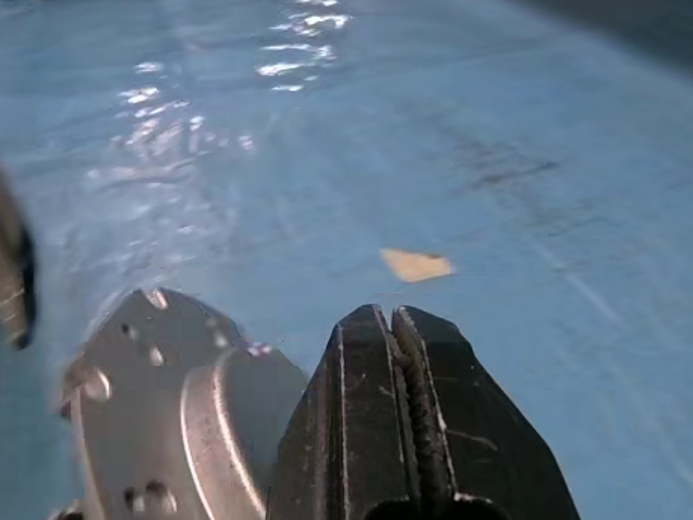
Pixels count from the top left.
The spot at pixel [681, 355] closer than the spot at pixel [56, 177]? Yes
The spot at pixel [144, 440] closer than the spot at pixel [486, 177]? Yes
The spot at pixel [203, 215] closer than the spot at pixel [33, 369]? No
